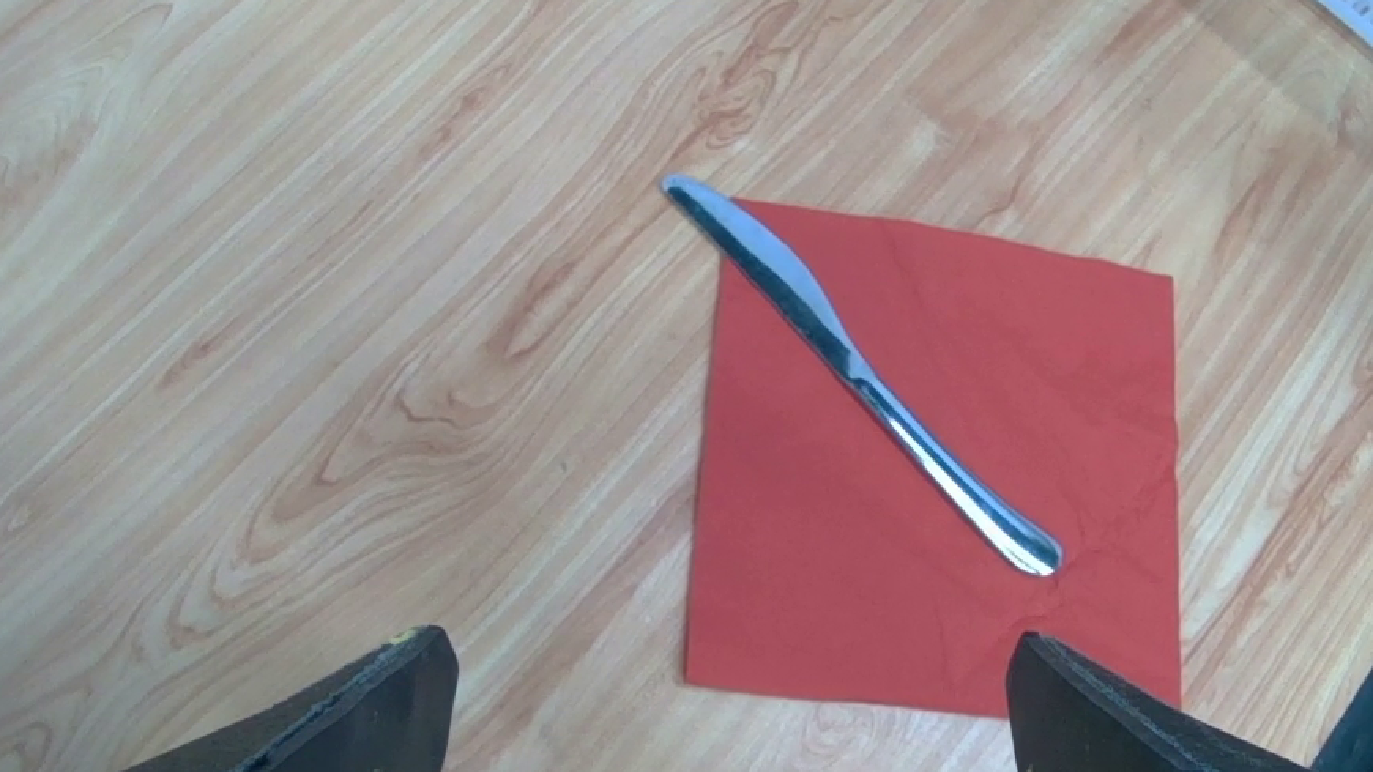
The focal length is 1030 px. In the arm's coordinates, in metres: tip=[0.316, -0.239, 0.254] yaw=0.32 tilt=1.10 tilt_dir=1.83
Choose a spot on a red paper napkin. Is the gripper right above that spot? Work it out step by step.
Red paper napkin: at (864, 605)
Going straight down, the gripper lands at: (653, 722)
Gap right in the picture ≈ 0.081 m
Gap up in the picture ≈ 0.046 m
Picture right, in the arm's axes = (cos(yaw), sin(yaw)) = (cos(0.32), sin(0.32)) = (0.949, 0.315)
Picture up, in the arm's axes = (-sin(yaw), cos(yaw)) = (-0.315, 0.949)
Move = gap right × picture right + gap up × picture up = 0.081 × (0.949, 0.315) + 0.046 × (-0.315, 0.949) = (0.062, 0.069) m
Goal = tip + move = (0.316, -0.239) + (0.062, 0.069) = (0.378, -0.170) m
Length of the move = √(0.062² + 0.069²) = 0.093 m
Lined up (within 0.02 m)? 0.093 ≥ 0.02, so no
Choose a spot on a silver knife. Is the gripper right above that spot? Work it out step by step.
Silver knife: at (744, 240)
Going straight down, the gripper lands at: (653, 722)
Gap right in the picture ≈ 0.031 m
Gap up in the picture ≈ 0.196 m
Picture right, in the arm's axes = (cos(yaw), sin(yaw)) = (cos(0.32), sin(0.32)) = (0.949, 0.315)
Picture up, in the arm's axes = (-sin(yaw), cos(yaw)) = (-0.315, 0.949)
Move = gap right × picture right + gap up × picture up = 0.031 × (0.949, 0.315) + 0.196 × (-0.315, 0.949) = (-0.032, 0.196) m
Goal = tip + move = (0.316, -0.239) + (-0.032, 0.196) = (0.284, -0.043) m
Length of the move = √((-0.032)² + 0.196²) = 0.199 m
Lined up (within 0.02 m)? 0.199 ≥ 0.02, so no
